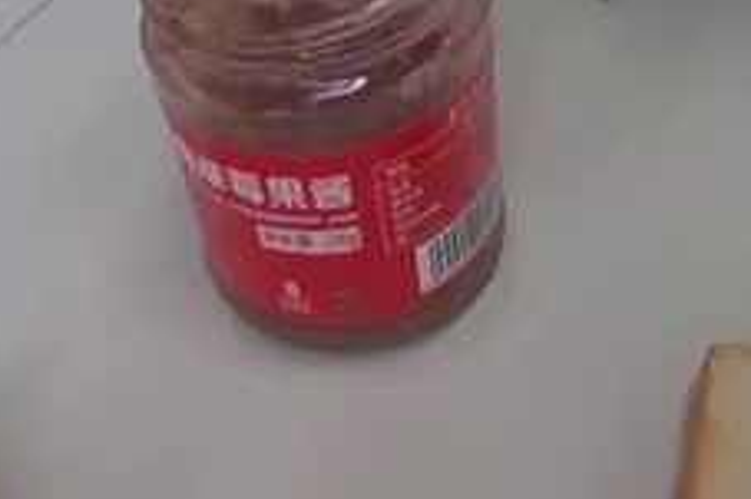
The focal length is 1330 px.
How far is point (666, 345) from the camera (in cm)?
23.5
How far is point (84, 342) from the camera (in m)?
0.260
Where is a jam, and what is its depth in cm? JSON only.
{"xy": [362, 1], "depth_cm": 19.1}
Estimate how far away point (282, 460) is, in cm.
23.4
